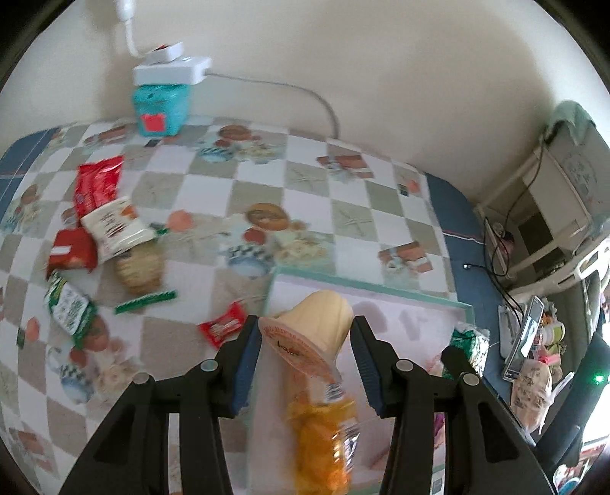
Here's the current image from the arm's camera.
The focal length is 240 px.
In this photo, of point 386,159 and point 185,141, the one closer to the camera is point 185,141.
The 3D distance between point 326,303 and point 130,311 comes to 19.4 centimeters.
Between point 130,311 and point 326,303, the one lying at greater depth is point 130,311.
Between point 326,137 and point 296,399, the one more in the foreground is point 296,399.
